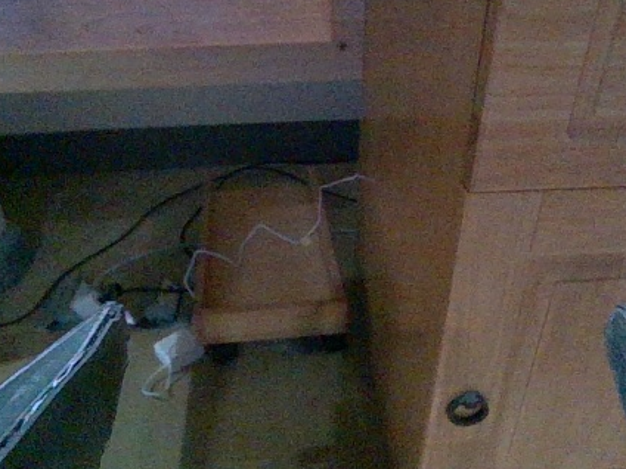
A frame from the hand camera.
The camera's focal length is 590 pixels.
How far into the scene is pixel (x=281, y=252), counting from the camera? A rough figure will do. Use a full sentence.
Along the camera's viewing axis, pixel (x=281, y=252) is 115 cm out.
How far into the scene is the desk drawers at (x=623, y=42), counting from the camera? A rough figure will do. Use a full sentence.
Along the camera's viewing axis, the desk drawers at (x=623, y=42) is 37 cm out.
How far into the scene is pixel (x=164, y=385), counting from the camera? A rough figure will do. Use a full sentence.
Along the camera's viewing axis, pixel (x=164, y=385) is 100 cm out.
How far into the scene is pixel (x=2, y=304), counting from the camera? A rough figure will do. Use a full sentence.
Along the camera's viewing axis, pixel (x=2, y=304) is 118 cm out.
